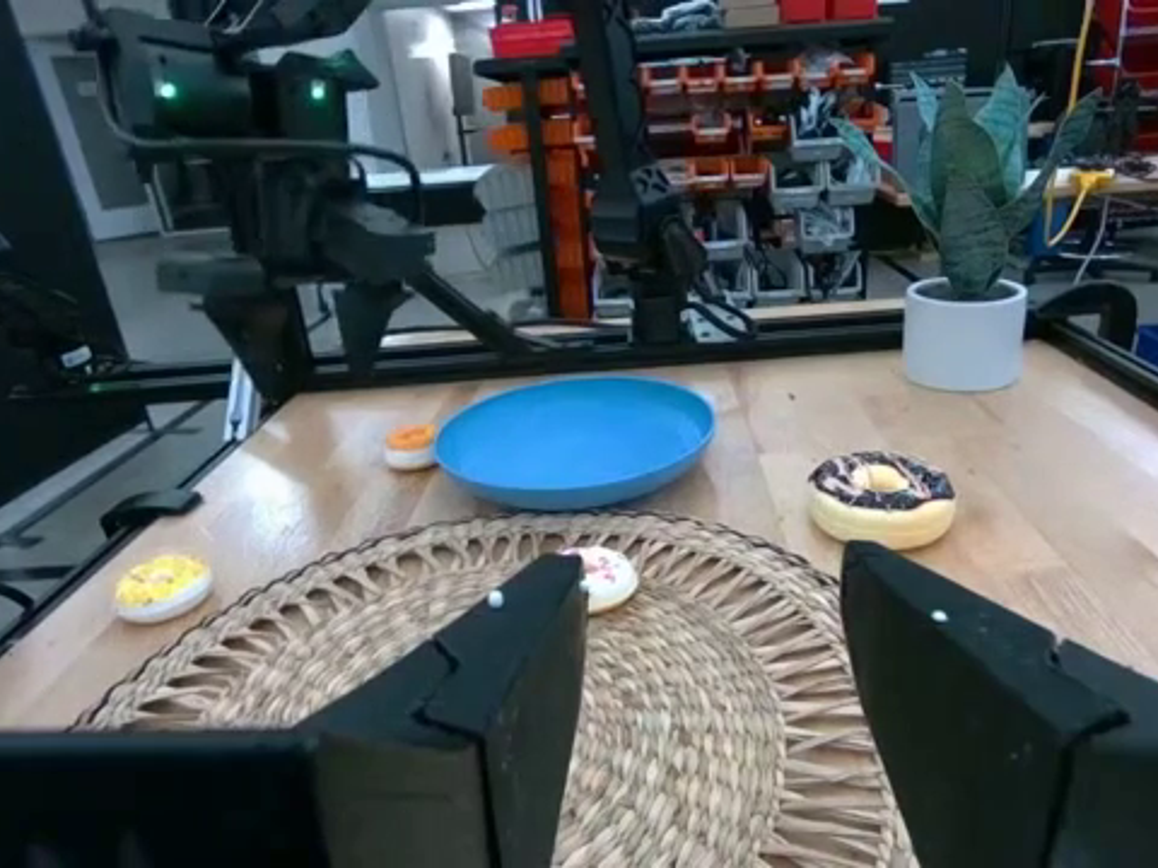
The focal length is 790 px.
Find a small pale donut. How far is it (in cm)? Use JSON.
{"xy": [881, 502], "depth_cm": 42.3}
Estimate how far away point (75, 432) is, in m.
2.842
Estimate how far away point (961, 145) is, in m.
0.562
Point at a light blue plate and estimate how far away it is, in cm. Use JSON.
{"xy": [570, 444], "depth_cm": 58.4}
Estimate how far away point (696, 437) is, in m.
0.547
